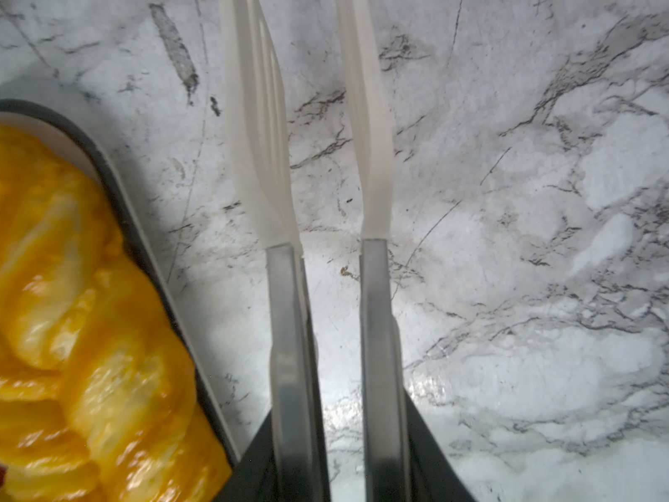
Q: Tell me whether the point at (423, 218) is closer to the camera than the point at (85, 272). (Y/N)
A: N
Q: Estimate the distance between the camera and the point at (122, 88).
A: Approximately 14.5 cm
Q: Am I right that the point at (12, 286) is closer to the camera than the point at (24, 30), or not? (Y/N)
A: Y
Q: At what distance from the camera does the point at (150, 485) appear?
A: Approximately 12.5 cm
Q: How far off is the point at (86, 230) from whoever took this picture?
A: Approximately 12.0 cm
